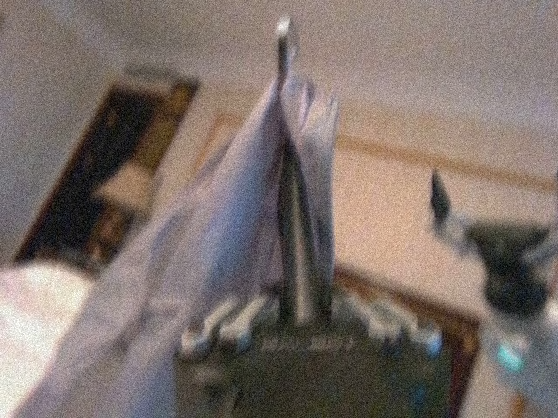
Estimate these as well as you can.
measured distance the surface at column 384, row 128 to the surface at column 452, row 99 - 0.4 metres
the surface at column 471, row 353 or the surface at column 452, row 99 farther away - The surface at column 452, row 99
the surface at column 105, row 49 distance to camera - 3.4 metres
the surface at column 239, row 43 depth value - 2.6 metres
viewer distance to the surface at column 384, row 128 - 2.2 metres
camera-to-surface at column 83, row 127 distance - 3.4 metres
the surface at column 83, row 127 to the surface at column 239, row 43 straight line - 1.9 metres
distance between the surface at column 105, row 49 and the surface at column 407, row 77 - 2.9 metres
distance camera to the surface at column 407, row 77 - 2.2 metres
